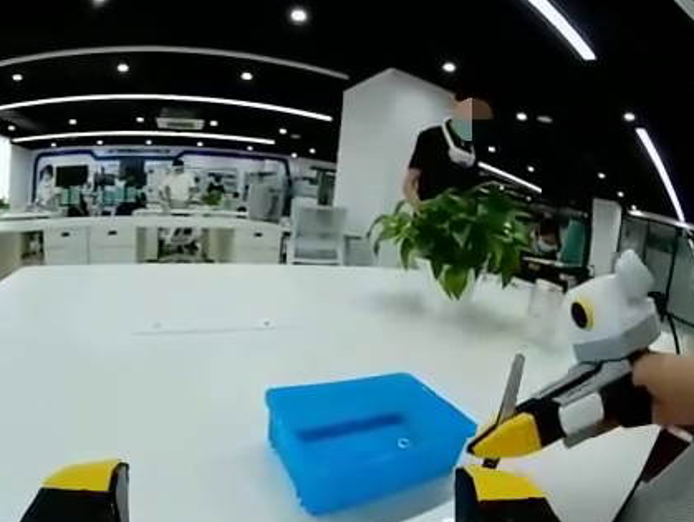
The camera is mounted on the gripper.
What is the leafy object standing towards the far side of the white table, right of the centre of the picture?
It is a green potted plant.
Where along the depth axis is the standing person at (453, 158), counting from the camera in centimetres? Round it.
163 cm.
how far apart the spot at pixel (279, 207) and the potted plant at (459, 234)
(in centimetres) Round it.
296 cm.
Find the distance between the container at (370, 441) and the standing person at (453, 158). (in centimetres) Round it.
156 cm.
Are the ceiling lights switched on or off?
The ceiling lights are switched on.
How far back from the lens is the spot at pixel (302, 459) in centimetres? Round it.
22 cm.
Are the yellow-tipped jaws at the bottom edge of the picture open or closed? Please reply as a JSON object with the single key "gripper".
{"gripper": "open"}
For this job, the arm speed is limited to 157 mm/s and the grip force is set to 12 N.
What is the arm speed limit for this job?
The arm speed limit is 157 mm/s.
